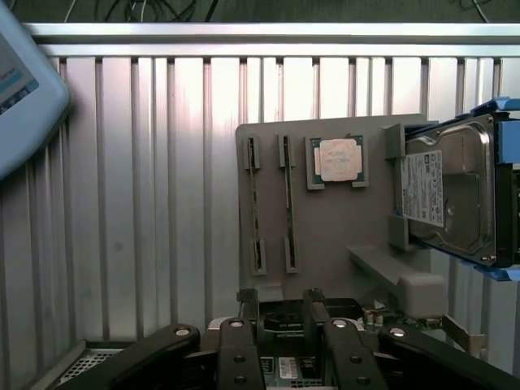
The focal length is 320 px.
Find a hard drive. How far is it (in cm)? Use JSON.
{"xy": [459, 175], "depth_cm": 22.9}
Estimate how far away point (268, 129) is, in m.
0.345
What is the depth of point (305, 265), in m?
0.351
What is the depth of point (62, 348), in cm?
36.5
